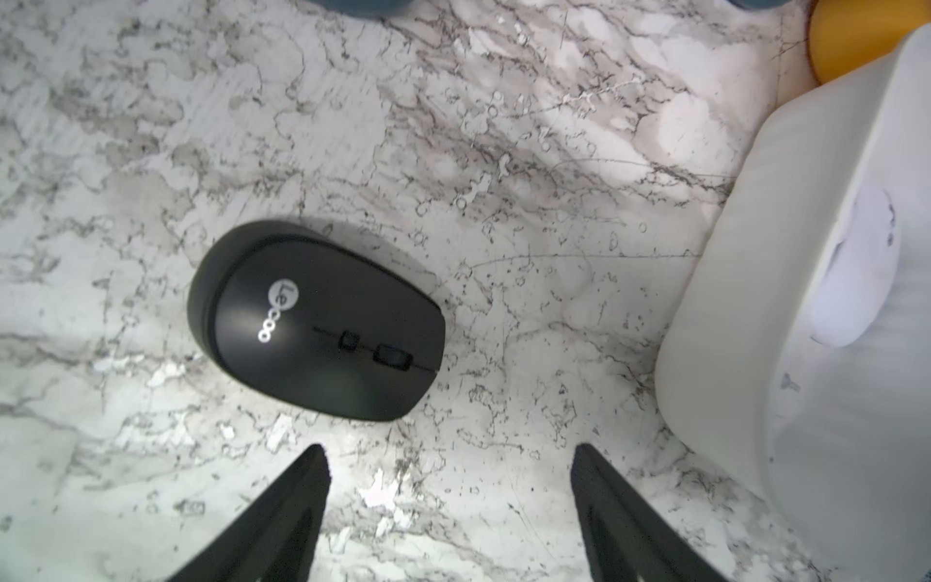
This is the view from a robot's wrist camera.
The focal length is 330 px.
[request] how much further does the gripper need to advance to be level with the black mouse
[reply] 3.6 cm
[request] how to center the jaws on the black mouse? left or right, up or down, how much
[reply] 5.2 cm left; 2.4 cm up
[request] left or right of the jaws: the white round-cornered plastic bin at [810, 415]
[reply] right
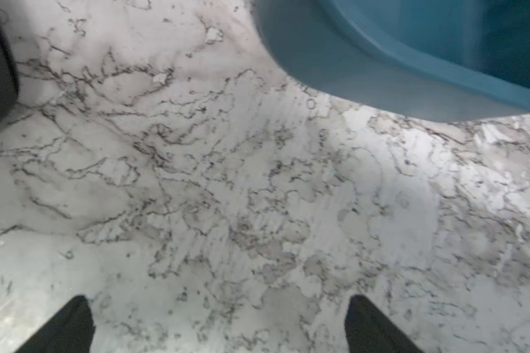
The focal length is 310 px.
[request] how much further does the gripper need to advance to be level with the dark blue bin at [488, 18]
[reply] 13.7 cm
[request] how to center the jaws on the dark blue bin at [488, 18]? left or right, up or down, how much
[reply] 15.8 cm right; 6.9 cm up
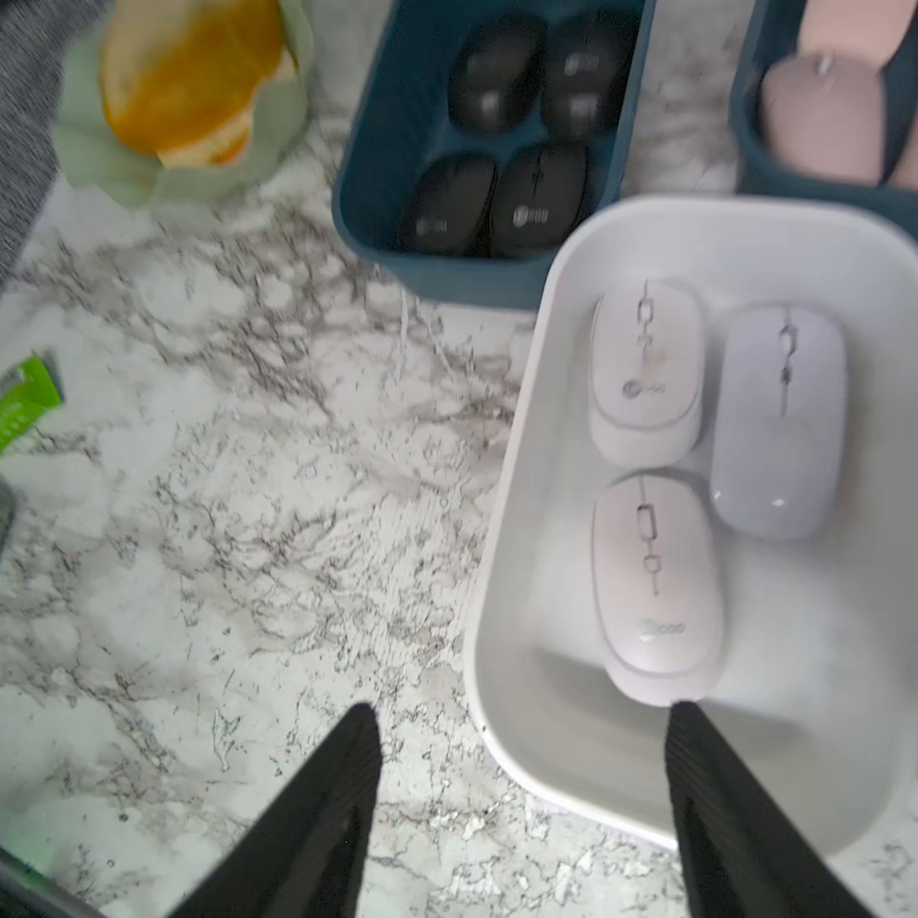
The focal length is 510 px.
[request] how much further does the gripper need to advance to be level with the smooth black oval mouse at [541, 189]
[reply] 27.3 cm
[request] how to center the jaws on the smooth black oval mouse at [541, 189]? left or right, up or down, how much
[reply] 0.5 cm right; 8.0 cm up
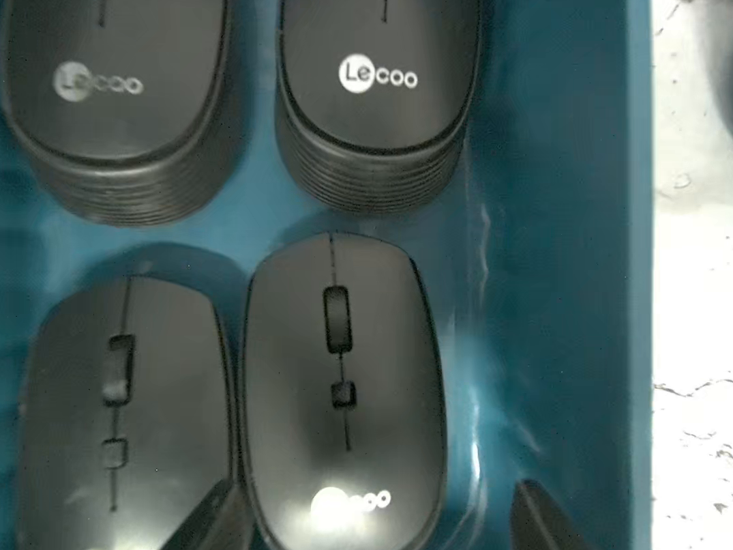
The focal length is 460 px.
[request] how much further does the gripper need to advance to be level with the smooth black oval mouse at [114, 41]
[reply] 5.7 cm
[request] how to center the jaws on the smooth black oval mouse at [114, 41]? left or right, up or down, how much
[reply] 6.6 cm left; 8.2 cm up
